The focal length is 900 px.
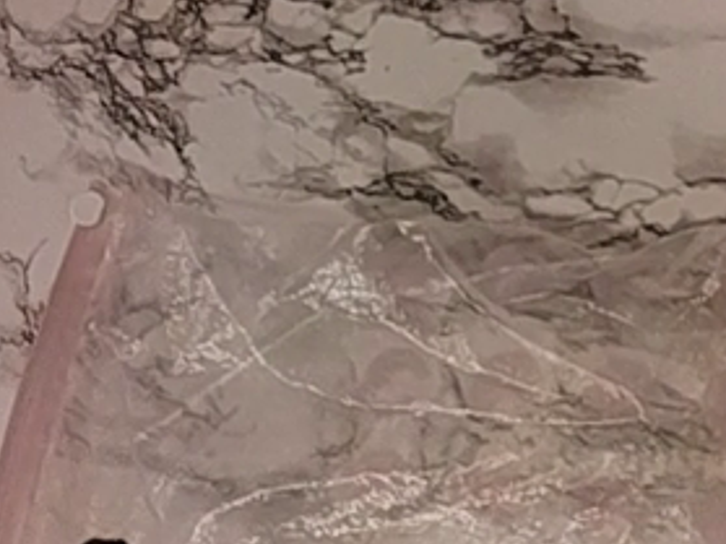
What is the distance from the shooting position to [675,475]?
0.912ft

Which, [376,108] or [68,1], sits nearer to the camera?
[376,108]

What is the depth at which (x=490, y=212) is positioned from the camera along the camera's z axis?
333 mm

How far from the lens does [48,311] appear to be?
0.396 metres

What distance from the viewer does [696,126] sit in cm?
31.0

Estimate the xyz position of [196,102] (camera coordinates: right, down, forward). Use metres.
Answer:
(-0.079, -0.077, 0.409)

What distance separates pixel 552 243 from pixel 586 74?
0.231 ft

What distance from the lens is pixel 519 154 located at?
0.336m

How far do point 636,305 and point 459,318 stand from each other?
6.4cm

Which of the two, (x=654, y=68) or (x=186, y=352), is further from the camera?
(x=186, y=352)

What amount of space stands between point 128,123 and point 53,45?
0.291 ft

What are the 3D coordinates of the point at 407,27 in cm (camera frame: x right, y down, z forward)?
(1.8, -10.5, 37.5)

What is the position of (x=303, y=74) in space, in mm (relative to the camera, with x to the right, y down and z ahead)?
(-27, -86, 389)

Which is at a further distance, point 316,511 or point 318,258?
point 318,258

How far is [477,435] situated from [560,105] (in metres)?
0.129

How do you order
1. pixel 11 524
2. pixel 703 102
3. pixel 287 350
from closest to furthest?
pixel 703 102 → pixel 287 350 → pixel 11 524

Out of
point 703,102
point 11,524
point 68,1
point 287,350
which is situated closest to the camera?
point 703,102

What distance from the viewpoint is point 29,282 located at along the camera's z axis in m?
0.418

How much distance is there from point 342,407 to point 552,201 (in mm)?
109

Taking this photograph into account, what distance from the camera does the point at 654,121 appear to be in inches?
12.50

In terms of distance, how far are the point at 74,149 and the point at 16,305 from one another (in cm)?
8.2

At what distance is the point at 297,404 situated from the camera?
1.117 feet

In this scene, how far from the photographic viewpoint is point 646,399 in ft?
0.950
